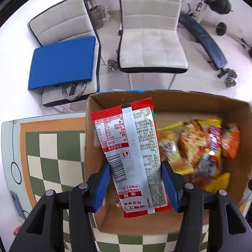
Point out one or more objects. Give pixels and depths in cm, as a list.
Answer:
- open brown cardboard box (202, 103): 19.3 cm

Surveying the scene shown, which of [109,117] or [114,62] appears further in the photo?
[114,62]

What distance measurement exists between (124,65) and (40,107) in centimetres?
62.8

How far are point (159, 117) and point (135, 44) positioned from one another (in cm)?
54.8

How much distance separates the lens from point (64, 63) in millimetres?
533

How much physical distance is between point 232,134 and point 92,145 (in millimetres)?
283

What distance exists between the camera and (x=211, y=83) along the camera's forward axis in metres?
0.95

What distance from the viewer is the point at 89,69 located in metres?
0.56

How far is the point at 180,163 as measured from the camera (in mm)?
209

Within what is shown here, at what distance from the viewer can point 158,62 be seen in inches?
21.85

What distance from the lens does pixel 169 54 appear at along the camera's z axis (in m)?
0.56

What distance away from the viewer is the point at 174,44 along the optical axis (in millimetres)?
569

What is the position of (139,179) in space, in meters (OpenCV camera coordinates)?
(0.013, 0.053, 0.110)

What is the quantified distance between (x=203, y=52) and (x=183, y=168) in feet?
4.88

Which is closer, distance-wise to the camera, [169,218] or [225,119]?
[169,218]

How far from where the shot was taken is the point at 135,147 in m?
0.11

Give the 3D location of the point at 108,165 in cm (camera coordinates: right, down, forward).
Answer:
(-1.8, 3.8, 11.0)

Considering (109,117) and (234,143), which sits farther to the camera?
(234,143)
